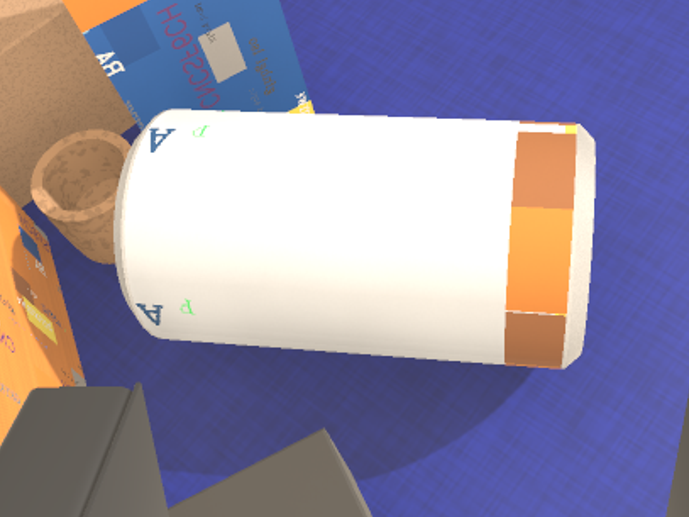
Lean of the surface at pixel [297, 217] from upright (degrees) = 67
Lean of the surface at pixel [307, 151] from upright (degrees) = 80
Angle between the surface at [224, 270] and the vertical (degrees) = 43
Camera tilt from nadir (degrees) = 29
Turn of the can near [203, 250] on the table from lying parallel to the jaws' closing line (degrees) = 7
